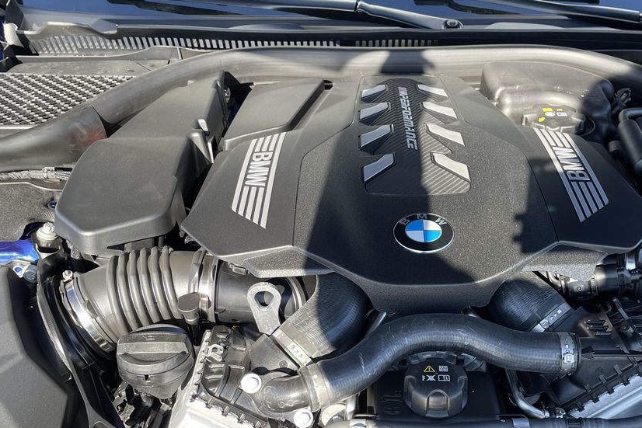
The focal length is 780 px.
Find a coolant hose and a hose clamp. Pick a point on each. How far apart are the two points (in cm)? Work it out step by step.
Coolant hose: pixel (511, 425), depth ~ 79.8 cm
Hose clamp: pixel (84, 315), depth ~ 85.8 cm
Difference across the image ~ 46.9 cm
Depth difference = 85.8 - 79.8 = 6.0 cm
Straight-line distance = sqrt(difference across the image**2 + depth difference**2) = sqrt(46.9**2 + 6.0**2) = 47.3 cm
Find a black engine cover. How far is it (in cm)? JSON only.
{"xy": [398, 175], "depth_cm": 89.2}
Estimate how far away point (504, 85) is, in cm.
111.9
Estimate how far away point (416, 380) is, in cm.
80.3
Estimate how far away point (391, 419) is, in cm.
80.1
